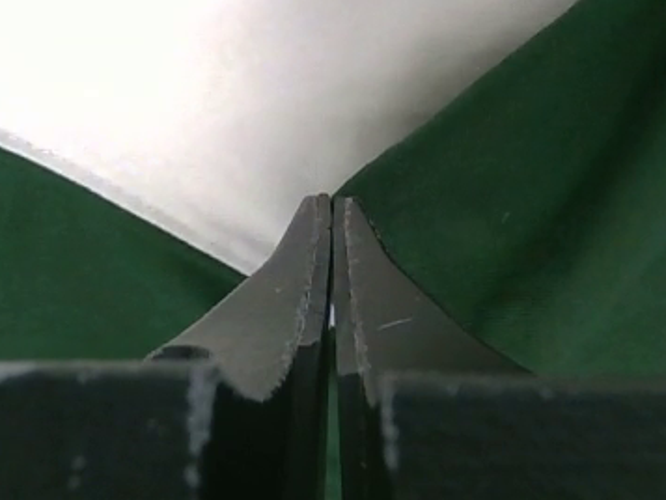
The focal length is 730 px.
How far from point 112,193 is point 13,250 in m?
0.031

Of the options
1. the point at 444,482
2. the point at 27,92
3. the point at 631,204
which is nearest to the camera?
the point at 444,482

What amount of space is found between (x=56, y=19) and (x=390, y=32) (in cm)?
7.6

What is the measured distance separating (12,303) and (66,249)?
0.88 inches

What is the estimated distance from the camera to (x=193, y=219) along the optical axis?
0.178 meters

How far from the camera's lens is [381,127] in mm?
171

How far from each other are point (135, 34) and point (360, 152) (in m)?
0.060

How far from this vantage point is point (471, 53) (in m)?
0.163

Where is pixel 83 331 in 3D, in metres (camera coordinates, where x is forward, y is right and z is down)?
(0.192, -0.067, 0.021)

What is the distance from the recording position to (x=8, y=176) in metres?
0.169

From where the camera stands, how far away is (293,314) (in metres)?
0.091

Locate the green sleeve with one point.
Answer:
(622,152)

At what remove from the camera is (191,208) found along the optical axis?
17.7 centimetres

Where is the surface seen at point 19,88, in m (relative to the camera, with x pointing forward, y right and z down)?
(0.162, -0.074, -0.038)

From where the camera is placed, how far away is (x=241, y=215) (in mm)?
179

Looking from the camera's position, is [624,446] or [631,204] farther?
[631,204]

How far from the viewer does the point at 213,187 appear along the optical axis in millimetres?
174

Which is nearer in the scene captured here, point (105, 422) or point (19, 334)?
point (105, 422)
